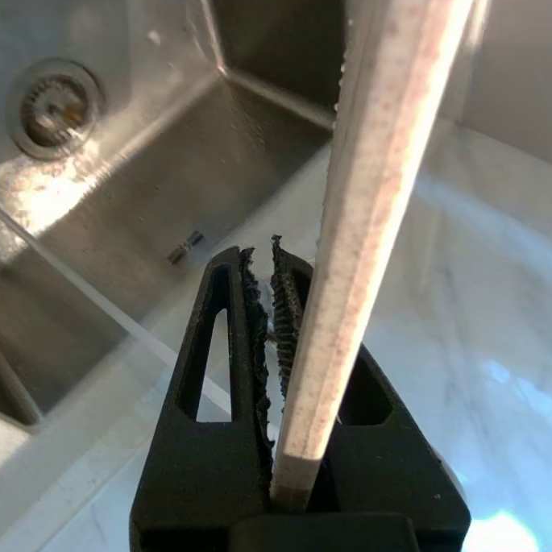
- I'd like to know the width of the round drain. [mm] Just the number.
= 108
